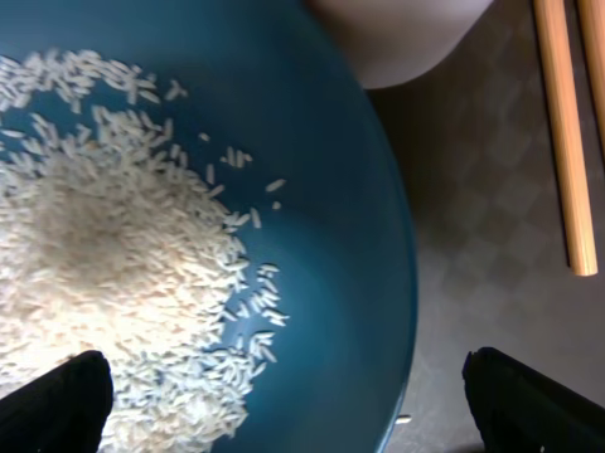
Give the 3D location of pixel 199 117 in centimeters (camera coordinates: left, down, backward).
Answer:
(3.4, -3.6, -13.2)

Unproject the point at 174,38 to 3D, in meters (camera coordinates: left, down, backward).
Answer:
(0.039, -0.058, -0.123)

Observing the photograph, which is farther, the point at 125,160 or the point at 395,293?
the point at 125,160

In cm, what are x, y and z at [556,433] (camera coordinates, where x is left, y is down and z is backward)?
(-3.8, 3.1, -6.2)

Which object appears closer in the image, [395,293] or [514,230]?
[395,293]

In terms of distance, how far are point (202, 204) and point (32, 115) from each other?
0.06 m

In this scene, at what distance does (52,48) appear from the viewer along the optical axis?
0.13 meters

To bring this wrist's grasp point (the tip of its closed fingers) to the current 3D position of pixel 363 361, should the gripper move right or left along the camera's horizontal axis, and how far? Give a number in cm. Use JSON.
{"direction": "right", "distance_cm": 2.3}

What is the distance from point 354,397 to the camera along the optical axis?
0.397 feet

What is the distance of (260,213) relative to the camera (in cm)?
13.7

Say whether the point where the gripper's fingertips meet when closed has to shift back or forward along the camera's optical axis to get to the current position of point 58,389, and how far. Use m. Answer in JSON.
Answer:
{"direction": "back", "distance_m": 0.020}

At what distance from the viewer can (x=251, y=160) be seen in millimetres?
133

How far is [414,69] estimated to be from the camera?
0.13m

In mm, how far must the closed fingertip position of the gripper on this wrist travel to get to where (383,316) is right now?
35

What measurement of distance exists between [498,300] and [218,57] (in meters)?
0.13

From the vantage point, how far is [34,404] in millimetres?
69

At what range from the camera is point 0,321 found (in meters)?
0.14

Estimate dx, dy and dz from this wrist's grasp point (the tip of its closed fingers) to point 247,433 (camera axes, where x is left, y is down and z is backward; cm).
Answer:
(1.5, 4.1, -5.1)

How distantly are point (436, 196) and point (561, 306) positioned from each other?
0.202 feet

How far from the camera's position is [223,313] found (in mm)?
142

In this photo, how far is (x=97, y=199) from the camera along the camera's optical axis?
0.14m

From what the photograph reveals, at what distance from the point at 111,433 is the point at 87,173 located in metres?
0.10

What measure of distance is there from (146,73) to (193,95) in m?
0.02

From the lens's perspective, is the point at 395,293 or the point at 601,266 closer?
the point at 395,293

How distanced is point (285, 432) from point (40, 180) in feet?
0.39
